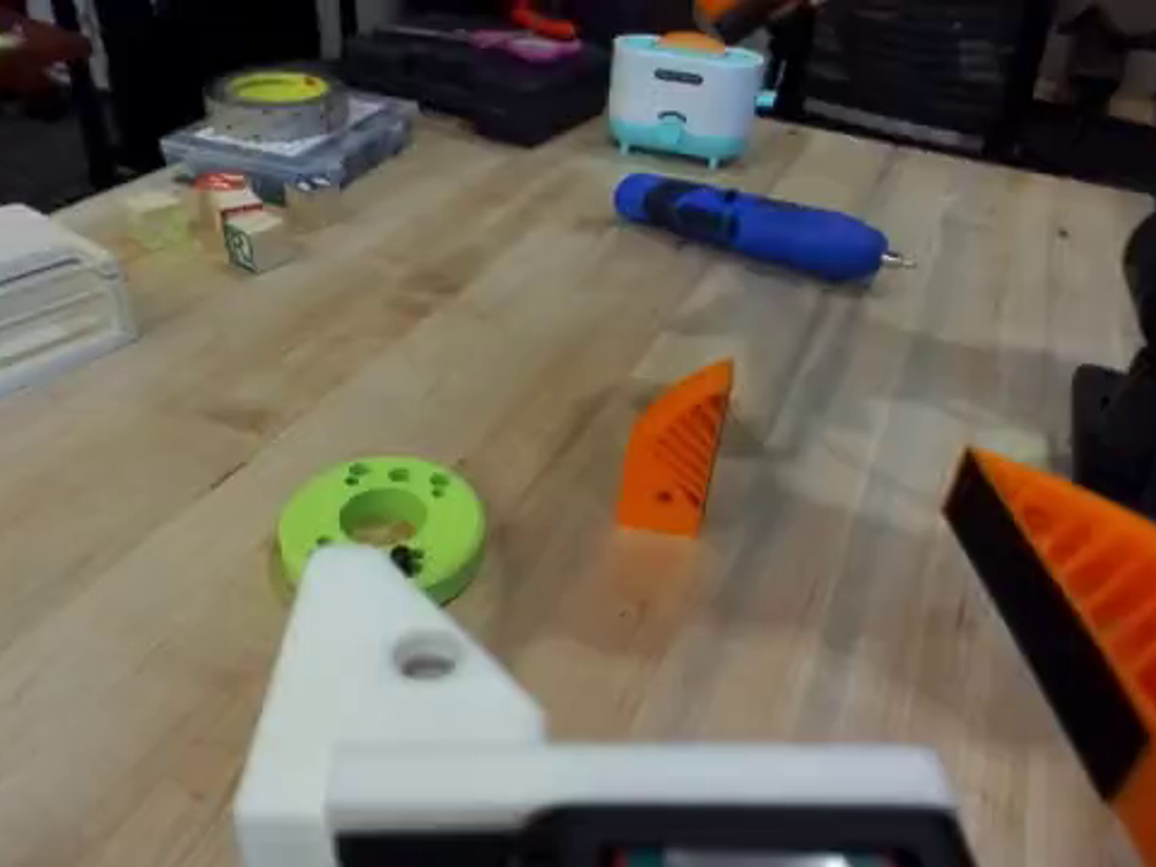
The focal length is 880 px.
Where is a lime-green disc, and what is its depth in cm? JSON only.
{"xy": [388, 502], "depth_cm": 40.1}
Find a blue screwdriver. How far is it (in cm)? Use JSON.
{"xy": [827, 244], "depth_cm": 61.4}
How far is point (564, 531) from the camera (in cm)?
41.1
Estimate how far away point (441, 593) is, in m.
0.362
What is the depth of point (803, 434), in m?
0.485
